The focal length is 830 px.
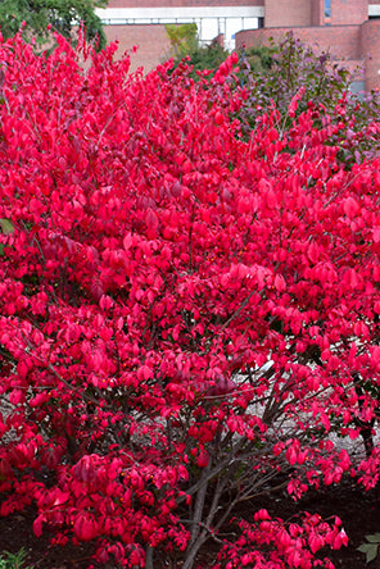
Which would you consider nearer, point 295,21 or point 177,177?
point 177,177

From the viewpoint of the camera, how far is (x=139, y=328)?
12.0 ft

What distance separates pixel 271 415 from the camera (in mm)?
3807

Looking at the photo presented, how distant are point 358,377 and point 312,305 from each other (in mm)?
999

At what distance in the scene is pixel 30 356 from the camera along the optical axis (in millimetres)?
3407

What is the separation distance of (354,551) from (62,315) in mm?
2385

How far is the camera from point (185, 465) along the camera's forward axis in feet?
12.6

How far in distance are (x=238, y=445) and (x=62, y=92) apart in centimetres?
197

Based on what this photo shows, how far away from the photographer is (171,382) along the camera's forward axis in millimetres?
3473

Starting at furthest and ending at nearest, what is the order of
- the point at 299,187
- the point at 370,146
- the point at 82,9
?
the point at 82,9
the point at 370,146
the point at 299,187

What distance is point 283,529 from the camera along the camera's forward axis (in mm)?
3574

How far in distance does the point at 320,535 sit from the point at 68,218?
72.2 inches

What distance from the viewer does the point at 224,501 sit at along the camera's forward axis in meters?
5.18

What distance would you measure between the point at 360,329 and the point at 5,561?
2003 millimetres

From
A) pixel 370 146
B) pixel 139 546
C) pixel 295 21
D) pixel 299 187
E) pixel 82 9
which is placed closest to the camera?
pixel 299 187

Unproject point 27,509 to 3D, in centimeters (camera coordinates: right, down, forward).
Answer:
(-103, 143, 525)

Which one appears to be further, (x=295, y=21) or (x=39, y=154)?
(x=295, y=21)

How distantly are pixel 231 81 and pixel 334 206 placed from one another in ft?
12.3

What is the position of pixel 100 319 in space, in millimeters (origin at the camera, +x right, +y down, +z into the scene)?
(-351, 140, 3276)

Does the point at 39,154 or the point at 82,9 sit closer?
the point at 39,154

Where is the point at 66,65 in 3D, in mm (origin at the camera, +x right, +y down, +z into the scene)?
(-650, -1149, 4404)

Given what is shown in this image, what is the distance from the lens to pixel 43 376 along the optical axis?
11.7 ft

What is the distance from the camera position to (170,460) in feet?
12.3
